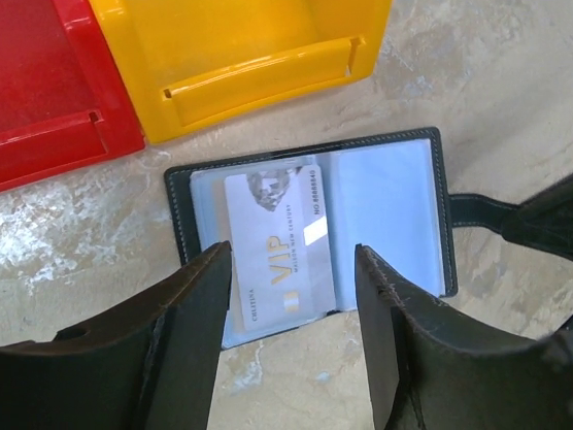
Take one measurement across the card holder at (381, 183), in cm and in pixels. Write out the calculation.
True size ≈ 16.3 cm
Edge pixels: (182, 260), (448, 216)
Size in the image = √((448 − 182)² + (260 − 216)²) = 270 px
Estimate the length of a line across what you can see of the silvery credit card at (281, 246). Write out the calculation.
True size ≈ 8.5 cm
Edge pixels: (271, 170), (291, 319)
Size in the image = √((291 − 271)² + (319 − 170)²) = 150 px
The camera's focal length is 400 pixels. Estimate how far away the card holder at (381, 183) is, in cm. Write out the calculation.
Depth = focal length × true size ÷ size in the image = 400 × 16.3 ÷ 270 = 24.1 cm
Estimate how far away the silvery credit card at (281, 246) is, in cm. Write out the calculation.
Depth = focal length × true size ÷ size in the image = 400 × 8.5 ÷ 150 = 22.7 cm
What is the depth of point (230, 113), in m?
0.186
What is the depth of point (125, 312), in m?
0.084
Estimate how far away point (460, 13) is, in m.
0.270
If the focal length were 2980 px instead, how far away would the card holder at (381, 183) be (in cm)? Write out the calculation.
Depth = focal length × true size ÷ size in the image = 2980 × 16.3 ÷ 270 = 179.9 cm
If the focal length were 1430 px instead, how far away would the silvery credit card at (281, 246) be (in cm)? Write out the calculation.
Depth = focal length × true size ÷ size in the image = 1430 × 8.5 ÷ 150 = 81.0 cm
